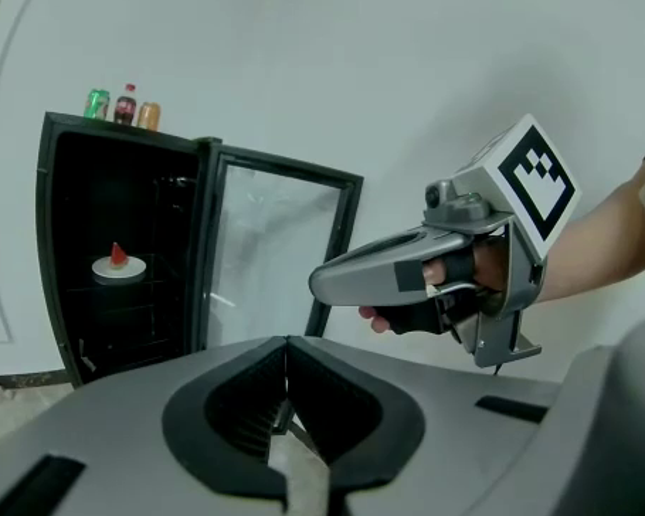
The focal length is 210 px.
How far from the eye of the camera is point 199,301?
1.776 ft

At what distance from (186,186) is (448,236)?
0.601 m

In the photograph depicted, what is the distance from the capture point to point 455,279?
13.2cm

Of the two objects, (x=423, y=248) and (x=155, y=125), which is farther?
(x=155, y=125)

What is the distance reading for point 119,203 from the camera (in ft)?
1.726

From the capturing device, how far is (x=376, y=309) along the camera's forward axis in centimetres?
18.6

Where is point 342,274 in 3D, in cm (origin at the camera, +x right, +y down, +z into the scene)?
(1.4, 1.1, 15.0)

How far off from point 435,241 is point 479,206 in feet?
0.123

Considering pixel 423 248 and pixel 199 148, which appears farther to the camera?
pixel 199 148

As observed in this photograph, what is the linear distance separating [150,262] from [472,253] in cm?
95.0

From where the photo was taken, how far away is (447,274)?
0.131m

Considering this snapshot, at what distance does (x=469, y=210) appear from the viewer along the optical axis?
12.5 centimetres

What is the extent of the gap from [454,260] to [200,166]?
54.2 cm

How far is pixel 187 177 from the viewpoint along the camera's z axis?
1.574 feet

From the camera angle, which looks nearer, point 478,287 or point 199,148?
point 478,287

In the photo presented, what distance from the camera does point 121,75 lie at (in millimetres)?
370

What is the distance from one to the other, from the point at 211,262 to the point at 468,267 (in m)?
0.571

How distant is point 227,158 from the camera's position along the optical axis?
441mm

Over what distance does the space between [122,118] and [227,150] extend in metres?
0.386

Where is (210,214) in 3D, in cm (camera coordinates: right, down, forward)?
(-27.8, -10.4, 47.9)

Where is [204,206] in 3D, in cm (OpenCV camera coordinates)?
(-28.1, -12.0, 45.4)
